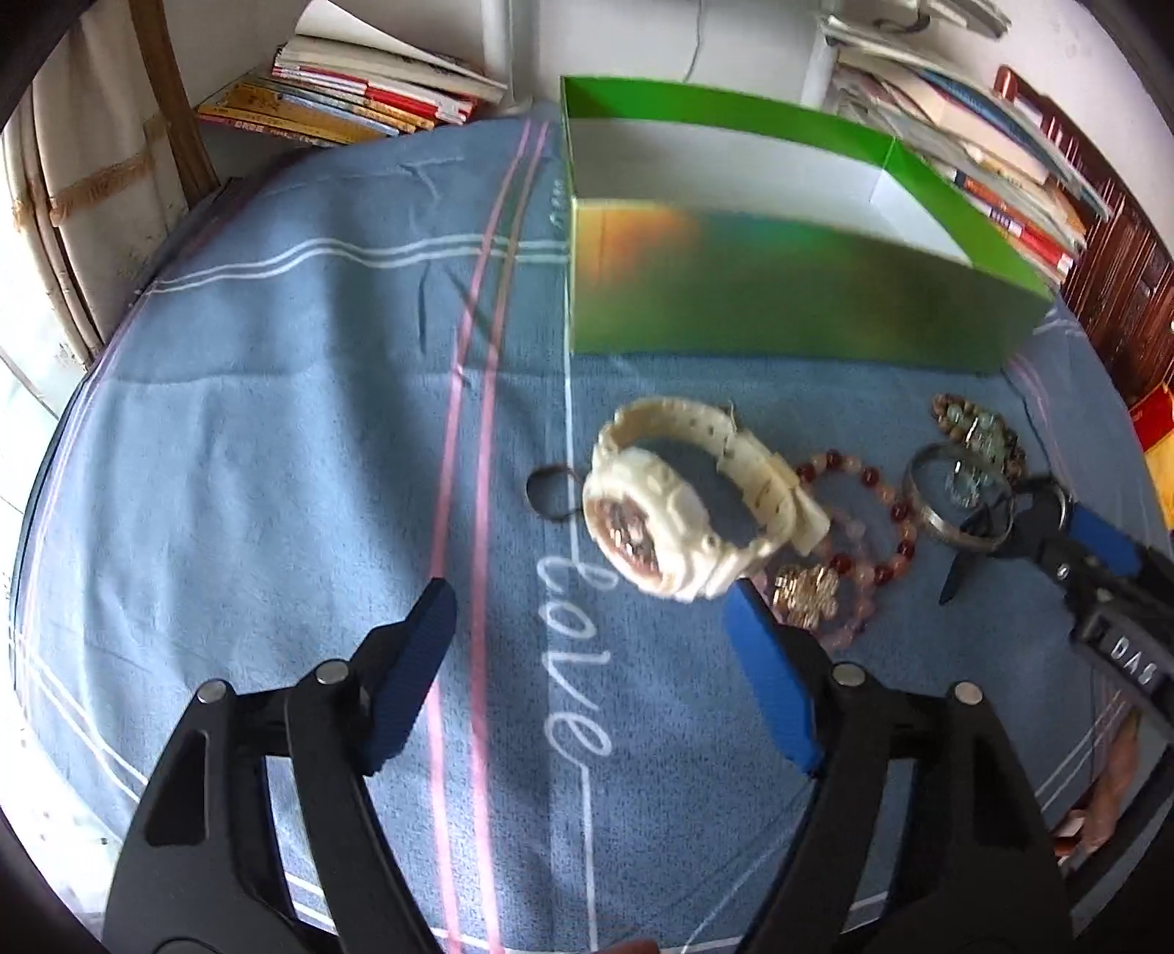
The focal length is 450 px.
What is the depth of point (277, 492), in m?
0.152
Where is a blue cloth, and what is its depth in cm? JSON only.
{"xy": [238, 492], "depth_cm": 15.1}
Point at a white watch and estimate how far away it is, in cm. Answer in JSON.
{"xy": [646, 518], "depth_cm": 11.3}
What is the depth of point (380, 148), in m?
0.299
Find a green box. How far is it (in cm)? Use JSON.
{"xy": [735, 223], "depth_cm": 12.6}
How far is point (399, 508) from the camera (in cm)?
14.9
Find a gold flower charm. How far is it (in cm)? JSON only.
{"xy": [805, 594], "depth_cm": 12.7}
